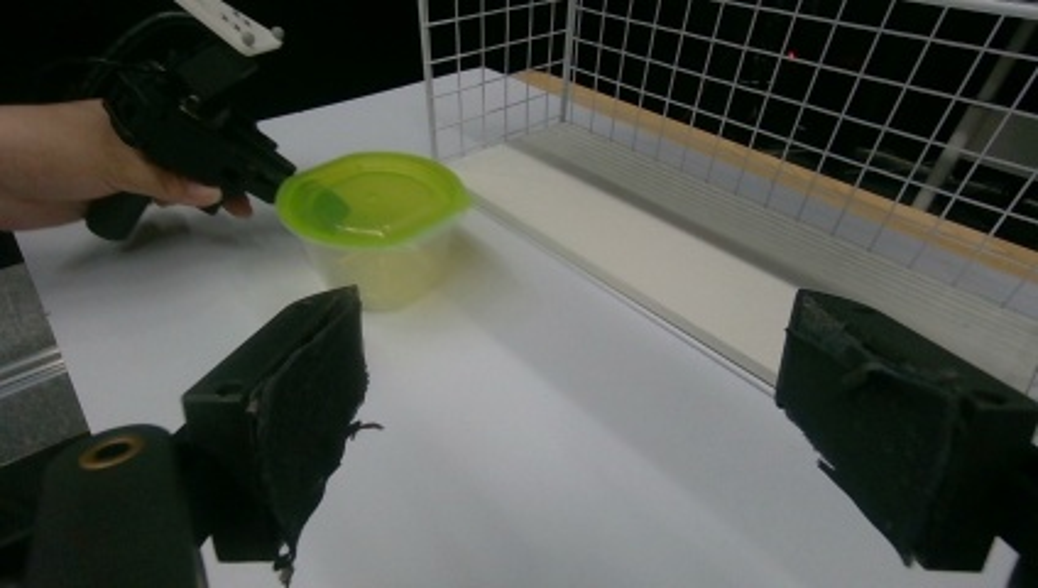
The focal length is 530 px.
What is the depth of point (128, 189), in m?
0.309
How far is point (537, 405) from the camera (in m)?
0.275
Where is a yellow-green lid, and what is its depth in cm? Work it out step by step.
Location: (365, 202)
Endpoints: (277, 199), (468, 199)
Apparent span = 468 − 277 = 191 px
Physical span ≈ 11.0 cm
Depth = focal length × physical span ÷ apparent span = 530 × 11.0 ÷ 191 = 30.5 cm
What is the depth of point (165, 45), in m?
0.294
